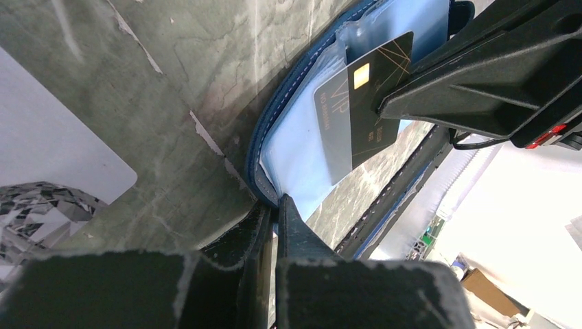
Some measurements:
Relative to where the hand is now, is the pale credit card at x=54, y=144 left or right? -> Left
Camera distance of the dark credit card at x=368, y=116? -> About 158 mm
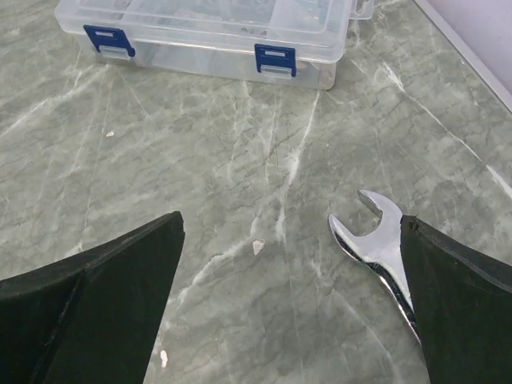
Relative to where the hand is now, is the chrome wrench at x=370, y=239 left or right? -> Right
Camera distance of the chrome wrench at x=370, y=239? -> About 214 mm
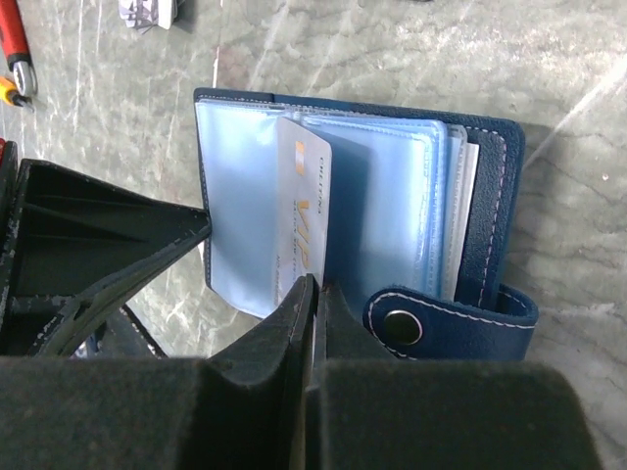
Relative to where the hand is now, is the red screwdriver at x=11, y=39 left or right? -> Left
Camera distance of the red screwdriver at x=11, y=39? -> About 377 mm
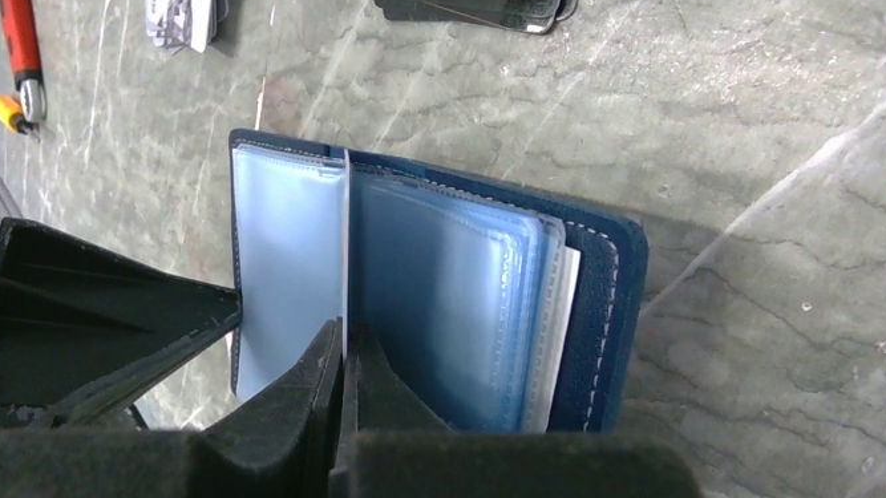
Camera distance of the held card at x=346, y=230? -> About 153 mm
